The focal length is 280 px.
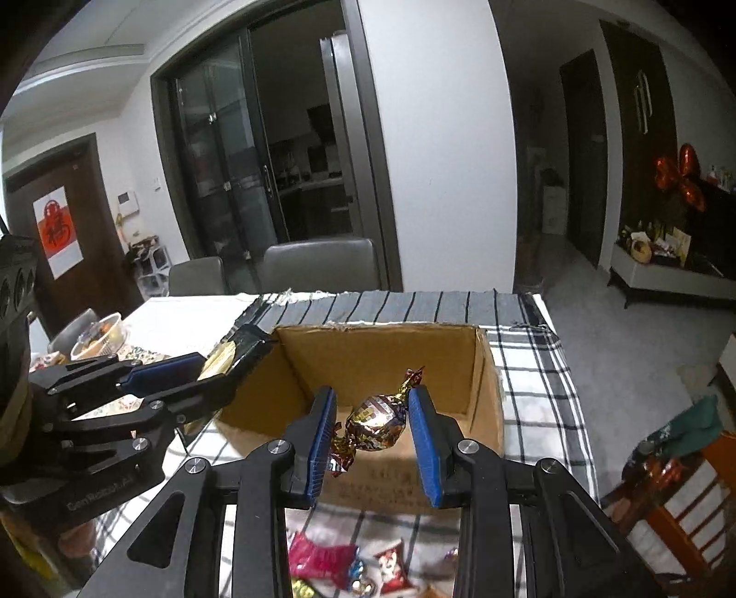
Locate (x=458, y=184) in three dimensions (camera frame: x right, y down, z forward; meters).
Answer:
(0.390, -0.602, 1.150)

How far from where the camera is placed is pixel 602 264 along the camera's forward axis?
1.891 meters

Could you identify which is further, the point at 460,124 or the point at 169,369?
the point at 460,124

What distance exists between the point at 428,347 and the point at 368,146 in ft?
4.099

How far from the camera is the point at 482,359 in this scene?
248mm

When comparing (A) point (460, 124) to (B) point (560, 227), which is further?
(B) point (560, 227)

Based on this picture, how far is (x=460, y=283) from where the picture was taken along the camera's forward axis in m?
1.430

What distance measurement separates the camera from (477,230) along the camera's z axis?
4.089 ft

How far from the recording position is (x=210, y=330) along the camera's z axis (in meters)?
0.654

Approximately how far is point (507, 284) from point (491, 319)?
0.979 meters

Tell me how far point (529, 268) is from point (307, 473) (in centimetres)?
216.2

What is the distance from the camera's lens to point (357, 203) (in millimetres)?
1578

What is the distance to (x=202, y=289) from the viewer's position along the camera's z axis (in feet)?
2.880

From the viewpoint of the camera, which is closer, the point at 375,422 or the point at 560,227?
the point at 375,422

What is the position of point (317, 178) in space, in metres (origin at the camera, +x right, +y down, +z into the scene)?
(-0.748, -1.876, 3.463)

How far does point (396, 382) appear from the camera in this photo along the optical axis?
0.330 metres

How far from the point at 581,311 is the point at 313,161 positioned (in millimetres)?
3545
